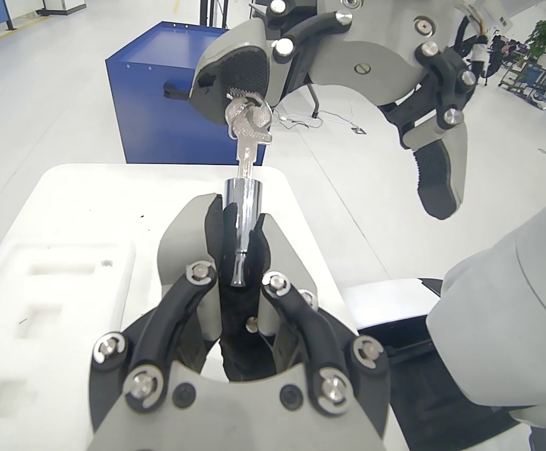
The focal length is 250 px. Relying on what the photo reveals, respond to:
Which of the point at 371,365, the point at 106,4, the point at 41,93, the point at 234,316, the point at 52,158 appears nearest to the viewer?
the point at 371,365

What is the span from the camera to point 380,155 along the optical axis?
2.334 meters

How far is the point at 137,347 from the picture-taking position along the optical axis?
0.064 metres

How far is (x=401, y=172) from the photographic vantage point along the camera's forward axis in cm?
220.7

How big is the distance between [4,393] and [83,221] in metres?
0.306

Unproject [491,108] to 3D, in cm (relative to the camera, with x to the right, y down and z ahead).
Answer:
(367.6, -195.0, 439.6)

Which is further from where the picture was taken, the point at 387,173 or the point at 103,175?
the point at 387,173

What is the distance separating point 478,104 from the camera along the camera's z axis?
438.2 cm

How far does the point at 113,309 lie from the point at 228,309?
11.95 inches

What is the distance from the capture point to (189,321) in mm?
82

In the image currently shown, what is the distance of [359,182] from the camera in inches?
77.30

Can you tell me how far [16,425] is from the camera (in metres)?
0.213

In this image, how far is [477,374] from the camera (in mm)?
350

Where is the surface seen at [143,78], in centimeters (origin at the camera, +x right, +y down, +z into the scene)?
(-30.2, -34.7, 54.0)

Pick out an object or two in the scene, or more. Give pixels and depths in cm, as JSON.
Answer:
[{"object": "chrome lock barrel", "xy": [243, 231], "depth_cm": 11.4}, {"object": "silver key", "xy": [249, 126], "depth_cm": 13.3}, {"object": "white foam tray", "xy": [37, 305], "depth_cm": 30.2}]

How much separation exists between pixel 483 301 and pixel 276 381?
39.4 centimetres

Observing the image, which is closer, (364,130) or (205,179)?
(205,179)

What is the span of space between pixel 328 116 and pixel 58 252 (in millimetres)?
2802
